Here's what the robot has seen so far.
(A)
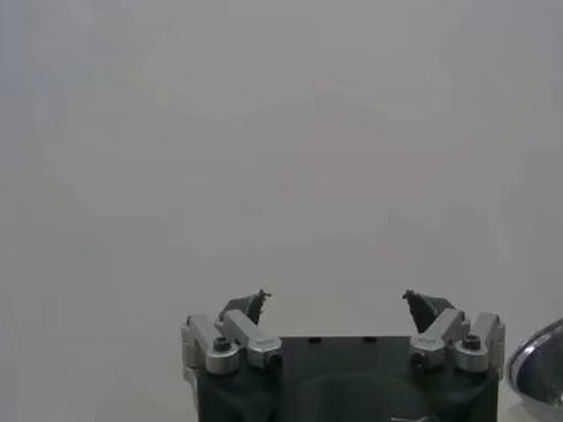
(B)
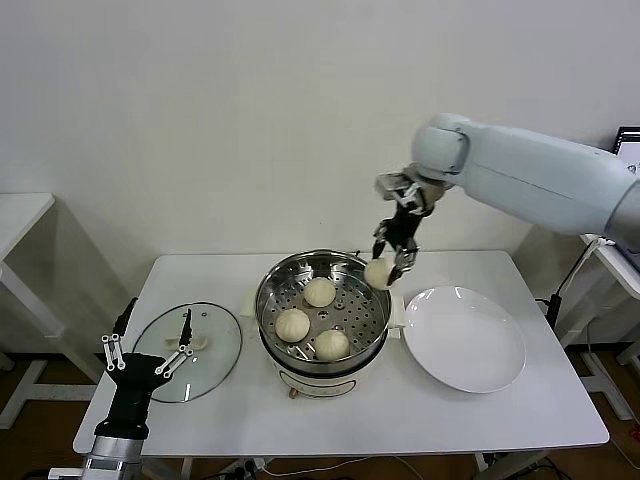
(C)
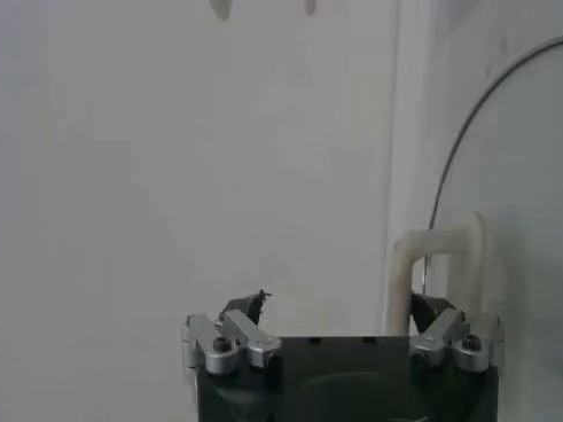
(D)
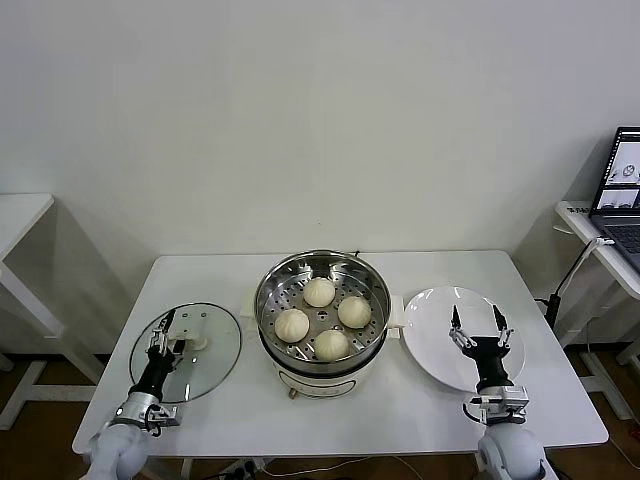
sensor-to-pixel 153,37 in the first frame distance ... 65 cm
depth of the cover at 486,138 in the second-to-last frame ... 25 cm
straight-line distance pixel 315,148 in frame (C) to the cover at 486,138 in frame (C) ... 31 cm
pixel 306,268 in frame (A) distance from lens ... 64 cm
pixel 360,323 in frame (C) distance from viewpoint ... 55 cm
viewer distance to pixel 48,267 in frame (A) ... 64 cm
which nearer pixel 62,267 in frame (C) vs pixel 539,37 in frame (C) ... pixel 539,37 in frame (C)
